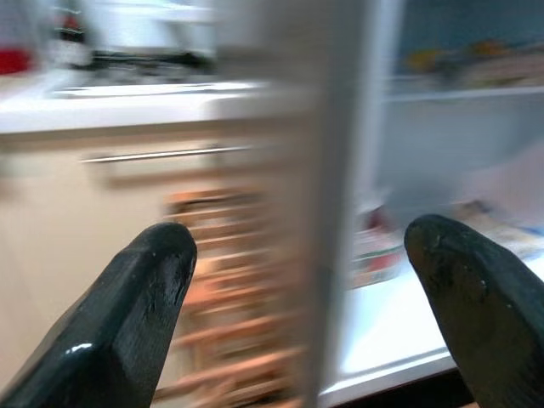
The camera sees pixel <156, 42> at a depth of 0.853 m.
The camera sees pixel <65, 199> at a depth of 0.549 m.
The camera sees pixel <480, 83> at a depth of 0.294 m.
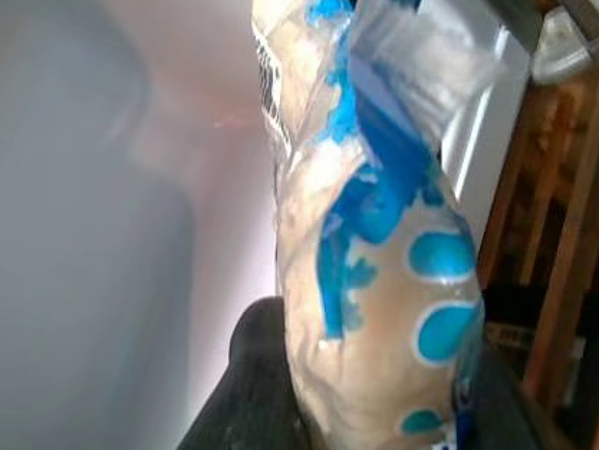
The camera sees pixel <598, 59> at a depth of 0.226 m.
The camera sees pixel <573, 292> at a depth of 0.214 m.
The camera sees pixel <171, 186> at a depth of 0.359 m.
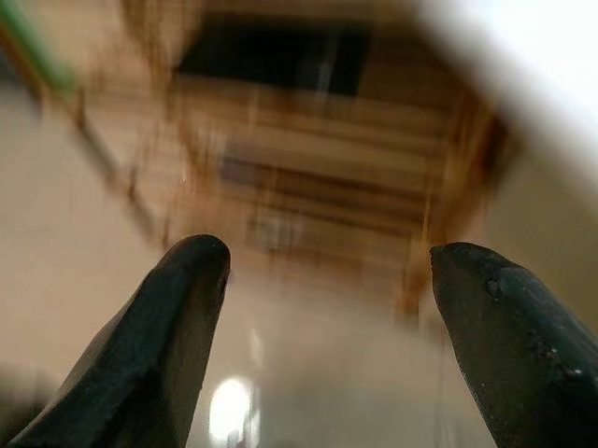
The camera sees pixel <454, 295> at a depth of 0.088 m.
The camera sees pixel <382, 286> at a depth of 0.866 m.
The camera sees pixel <167, 277> at a depth of 0.071 m.
